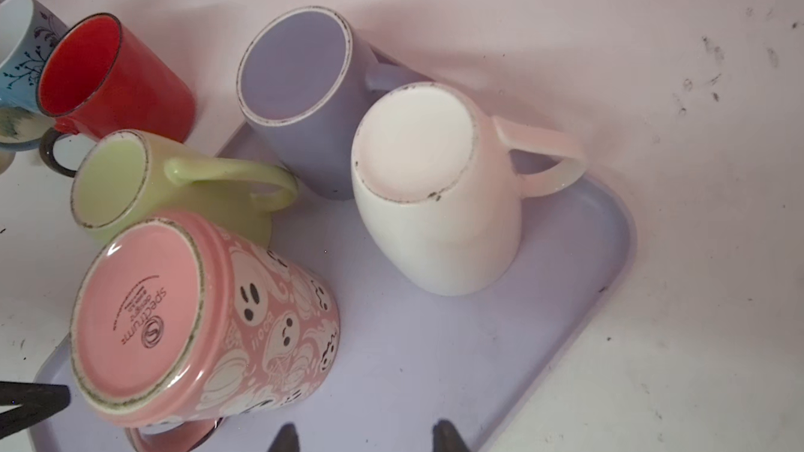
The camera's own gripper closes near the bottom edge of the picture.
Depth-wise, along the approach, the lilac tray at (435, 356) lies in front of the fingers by 109 millimetres.
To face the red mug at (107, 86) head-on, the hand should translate 179 millimetres left and 33 millimetres up.
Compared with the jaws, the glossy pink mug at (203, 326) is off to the left.
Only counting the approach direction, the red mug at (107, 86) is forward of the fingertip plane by 242 millimetres.
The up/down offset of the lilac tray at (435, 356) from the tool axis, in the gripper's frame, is 84 millimetres down.
